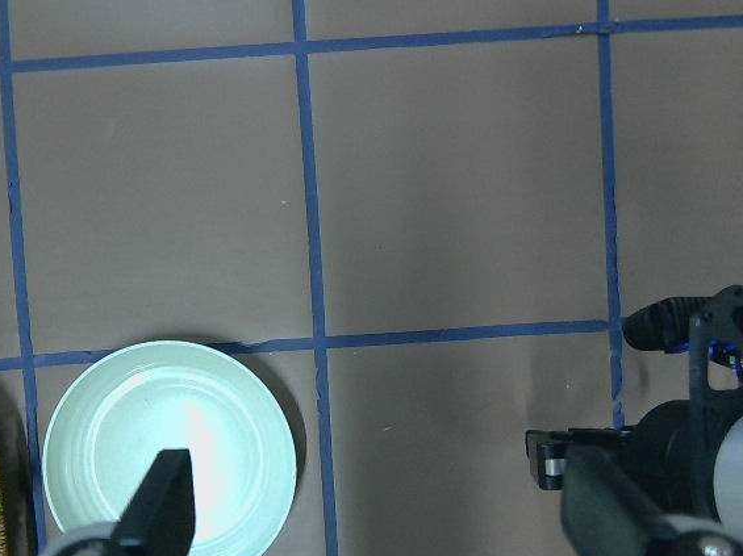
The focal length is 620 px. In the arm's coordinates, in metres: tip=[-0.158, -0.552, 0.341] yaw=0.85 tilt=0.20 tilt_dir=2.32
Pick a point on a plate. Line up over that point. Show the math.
Plate: pixel (151, 397)
Going straight down, the gripper lands at: (349, 357)
Offset right in the picture ≈ -0.160 m
Offset up in the picture ≈ -0.030 m
Picture right, in the arm's axes = (cos(yaw), sin(yaw)) = (cos(0.85), sin(0.85)) = (0.660, 0.751)
Picture up, in the arm's axes = (-sin(yaw), cos(yaw)) = (-0.751, 0.660)
Move = offset right · picture right + offset up · picture up = -0.160 · (0.660, 0.751) + (-0.030) · (-0.751, 0.660) = (-0.083, -0.140) m
Target = tip + move = (-0.158, -0.552) + (-0.083, -0.140) = (-0.241, -0.692) m
Length of the move = √((-0.083)² + (-0.140)²) = 0.163 m
Lined up to begin with (within 0.02 m)? 0.163 ≥ 0.02, so no
